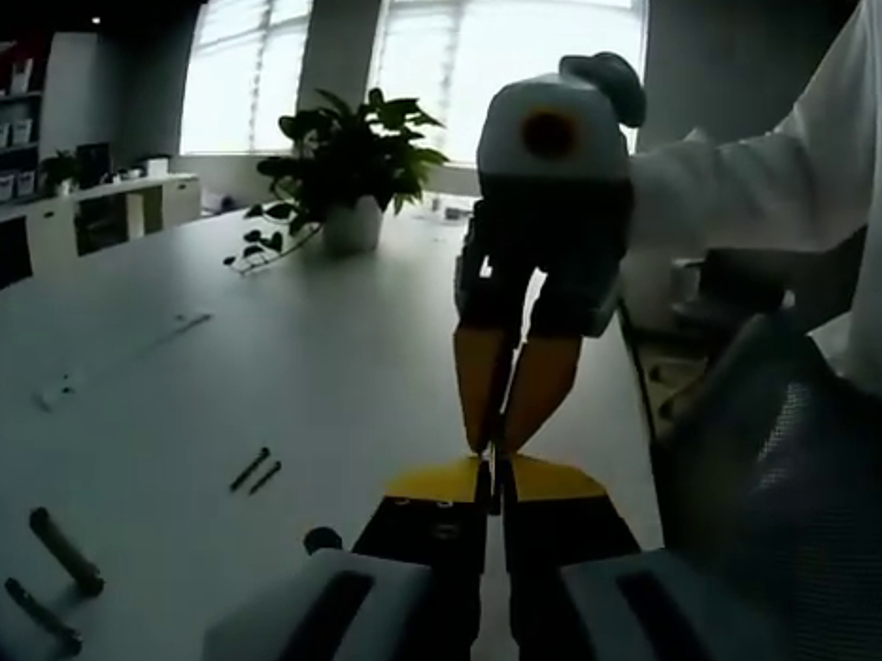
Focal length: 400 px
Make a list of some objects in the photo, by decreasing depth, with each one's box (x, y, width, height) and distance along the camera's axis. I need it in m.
1. green potted plant: [225, 89, 221, 181], 0.744 m
2. small black round part: [521, 111, 55, 50], 0.172 m
3. small black round part: [304, 527, 40, 28], 0.150 m

